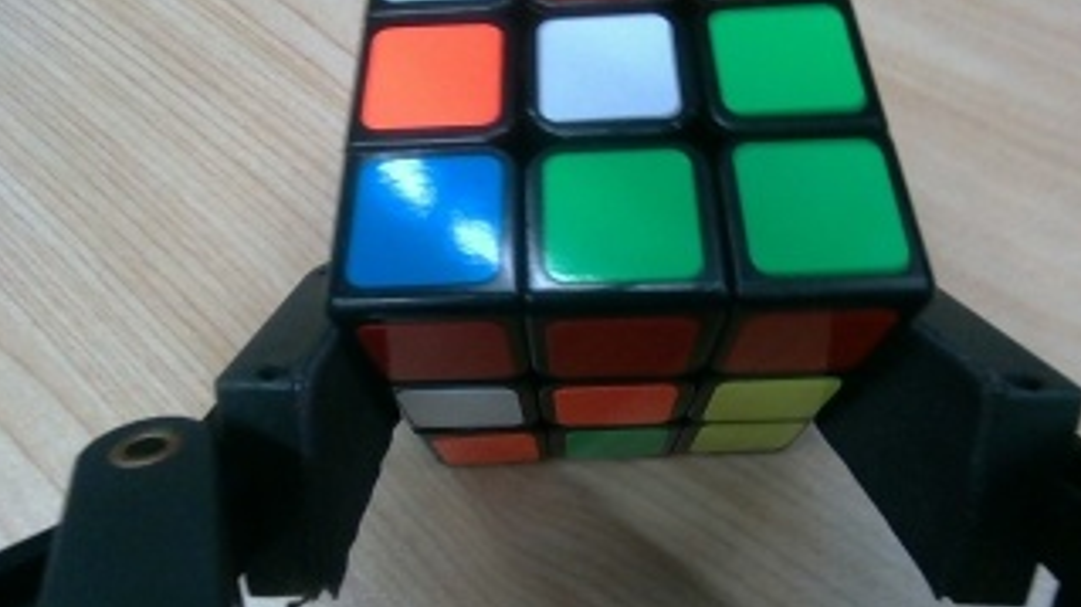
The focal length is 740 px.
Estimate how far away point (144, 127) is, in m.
0.154
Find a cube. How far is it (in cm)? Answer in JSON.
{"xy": [631, 266], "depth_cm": 6.5}
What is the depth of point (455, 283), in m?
0.065
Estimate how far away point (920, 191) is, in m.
0.133
